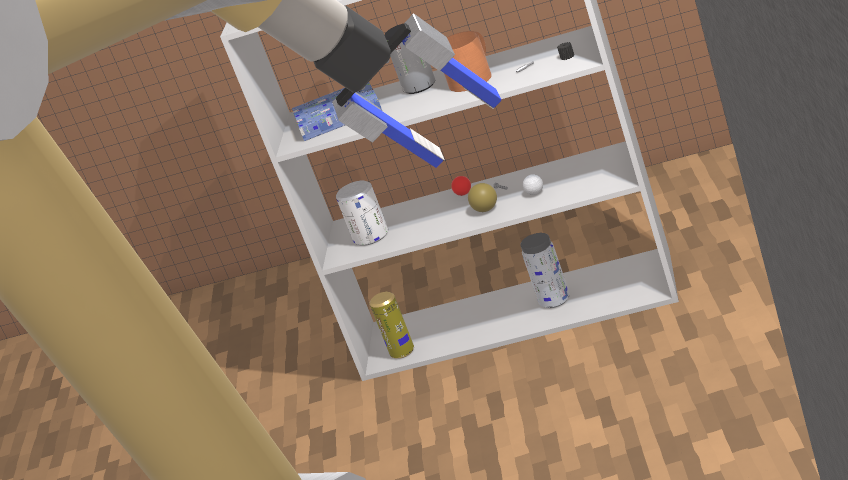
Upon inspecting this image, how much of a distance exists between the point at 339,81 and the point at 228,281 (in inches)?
93.83

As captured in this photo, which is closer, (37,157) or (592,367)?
(37,157)

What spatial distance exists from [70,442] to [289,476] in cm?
234.2

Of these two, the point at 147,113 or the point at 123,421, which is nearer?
the point at 123,421

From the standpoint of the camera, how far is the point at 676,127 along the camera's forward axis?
11.534 ft

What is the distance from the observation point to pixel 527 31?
3.424m

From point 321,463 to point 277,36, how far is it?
167.5 centimetres

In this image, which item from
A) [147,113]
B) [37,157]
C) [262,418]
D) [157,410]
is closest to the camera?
[37,157]

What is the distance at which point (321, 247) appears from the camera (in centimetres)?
307.1

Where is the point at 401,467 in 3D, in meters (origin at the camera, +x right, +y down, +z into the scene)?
(-0.041, 0.415, 2.842)

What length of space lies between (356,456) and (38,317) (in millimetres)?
2028

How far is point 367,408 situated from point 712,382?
69.3 centimetres

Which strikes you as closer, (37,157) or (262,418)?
(37,157)

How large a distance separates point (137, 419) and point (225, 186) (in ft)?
8.807

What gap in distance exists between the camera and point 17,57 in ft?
2.783

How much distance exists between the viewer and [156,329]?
966 millimetres

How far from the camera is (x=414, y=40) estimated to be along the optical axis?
4.644 ft

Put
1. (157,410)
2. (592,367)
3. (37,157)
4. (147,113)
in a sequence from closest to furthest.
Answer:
1. (37,157)
2. (157,410)
3. (592,367)
4. (147,113)

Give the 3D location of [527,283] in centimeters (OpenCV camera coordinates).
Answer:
(21.6, 9.1, 325.6)

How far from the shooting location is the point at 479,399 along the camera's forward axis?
116.29 inches

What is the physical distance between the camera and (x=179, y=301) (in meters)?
3.745

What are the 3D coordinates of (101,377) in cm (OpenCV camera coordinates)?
(-19.9, 8.5, 96.0)

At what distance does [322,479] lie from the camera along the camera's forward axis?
111.0 centimetres
